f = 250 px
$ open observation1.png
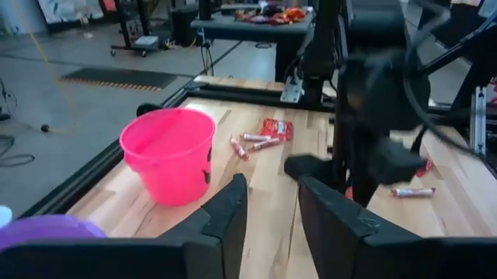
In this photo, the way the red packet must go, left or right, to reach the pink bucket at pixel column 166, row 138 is left.
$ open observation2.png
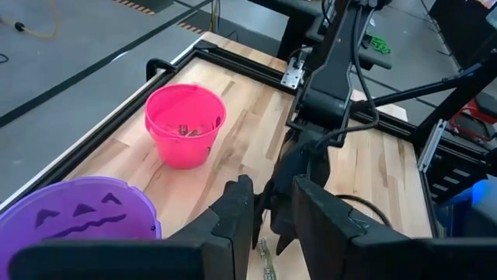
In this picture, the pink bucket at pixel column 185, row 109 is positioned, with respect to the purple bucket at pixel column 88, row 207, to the right.
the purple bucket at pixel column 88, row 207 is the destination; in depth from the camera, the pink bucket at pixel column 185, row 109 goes closer
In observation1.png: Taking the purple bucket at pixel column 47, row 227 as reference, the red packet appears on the right side in the photo.
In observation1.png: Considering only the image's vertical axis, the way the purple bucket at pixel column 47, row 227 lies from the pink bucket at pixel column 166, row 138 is down.
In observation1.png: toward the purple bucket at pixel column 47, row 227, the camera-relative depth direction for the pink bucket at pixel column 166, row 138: closer
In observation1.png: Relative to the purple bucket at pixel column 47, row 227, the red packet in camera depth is farther.
